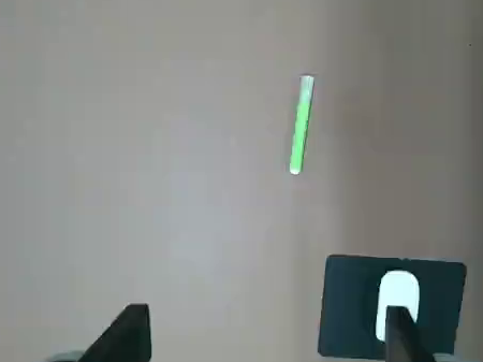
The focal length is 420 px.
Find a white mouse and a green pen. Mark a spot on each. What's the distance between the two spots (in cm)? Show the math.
White mouse: at (399, 287), depth ≈ 60.0 cm
Green pen: at (306, 81), depth ≈ 56.2 cm
Gap in the image plane ≈ 31.9 cm
Depth gap = 60.0 - 56.2 = 3.8 cm
Total distance = √(gap in the image plane² + depth gap²) = √(31.9² + 3.8²) = 32.1 cm
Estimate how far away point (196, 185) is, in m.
0.59
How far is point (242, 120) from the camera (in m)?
0.57
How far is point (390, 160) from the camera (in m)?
0.58
